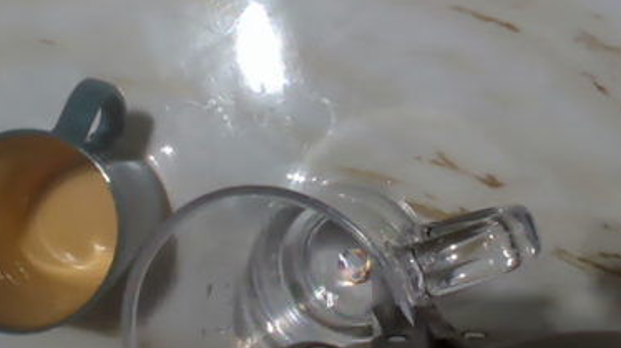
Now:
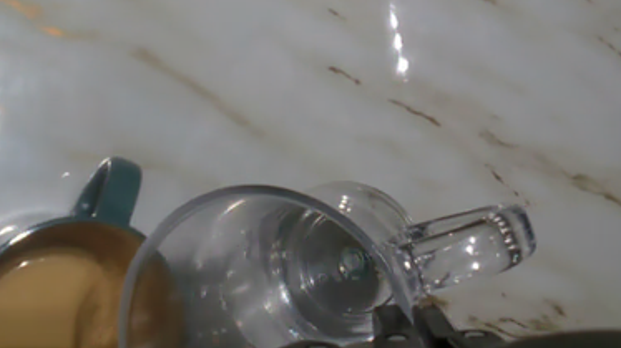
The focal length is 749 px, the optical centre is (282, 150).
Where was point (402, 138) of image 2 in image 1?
[469, 49]
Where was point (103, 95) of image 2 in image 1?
[142, 27]
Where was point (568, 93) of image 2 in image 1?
out of view
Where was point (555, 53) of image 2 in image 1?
out of view
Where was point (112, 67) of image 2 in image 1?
out of view
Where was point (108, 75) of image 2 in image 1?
[146, 8]
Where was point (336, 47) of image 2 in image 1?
out of view
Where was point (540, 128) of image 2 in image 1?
out of view
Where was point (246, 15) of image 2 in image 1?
out of view
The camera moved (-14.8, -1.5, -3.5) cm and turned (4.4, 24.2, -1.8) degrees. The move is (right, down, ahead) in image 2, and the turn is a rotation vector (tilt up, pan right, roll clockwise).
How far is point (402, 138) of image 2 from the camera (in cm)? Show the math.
Match in image 1: (469, 49)
Lens distortion: small
Without the rotation = (469, 49) rotated by (-4.4, -24.2, 1.8) degrees = (149, 110)
Shift in x = 149 − 402 = -253 px
Pixels from centre = 149 − 282 = -133 px
Depth = (focal length × move right − pixels from centre × move ahead) / shift = (749 × (-14.8) − (-133) × (-3.5)) / (-253) = (-11085.2 − 465.5) / (-253) = -11550.7 / (-253) = 45.7 cm
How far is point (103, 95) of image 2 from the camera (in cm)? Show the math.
Match in image 1: (142, 27)
Lens distortion: small
Without the rotation = (142, 27) rotated by (-4.4, -24.2, 1.8) degrees = (-230, 58)
Shift in x = -230 − 103 = -333 px
Pixels from centre = -230 − 282 = -512 px
Depth = (focal length × move right − pixels from centre × move ahead) / shift = (749 × (-14.8) − (-512) × (-3.5)) / (-333) = (-11085.2 − 1792) / (-333) = -12877.2 / (-333) = 38.7 cm
